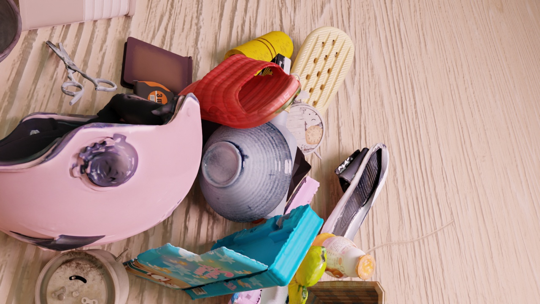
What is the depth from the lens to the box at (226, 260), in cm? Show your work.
Edge pixels: (131, 273), (322, 218)
Physical size across the view ≈ 23.2 cm
Size in pixels = √((322 − 131)² + (273 − 218)²) = 199 px
Focal length ≈ 390 px
Distance from the camera = focal length × physical size ÷ size in pixels = 390 × 23.2 ÷ 199 = 45.5 cm
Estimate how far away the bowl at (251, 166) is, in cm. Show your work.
Edge pixels: (245, 128), (245, 222)
Physical size across the view ≈ 11.4 cm
Size in pixels = 222 − 128 = 94 px
Distance from the camera = focal length × physical size ÷ size in pixels = 390 × 11.4 ÷ 94 = 47.3 cm
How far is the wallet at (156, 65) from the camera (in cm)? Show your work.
Edge pixels: (122, 62), (192, 72)
Physical size across the view ≈ 11.7 cm
Size in pixels = √((192 − 122)² + (72 − 62)²) = 71 px
Distance from the camera = focal length × physical size ÷ size in pixels = 390 × 11.7 ÷ 71 = 64.3 cm
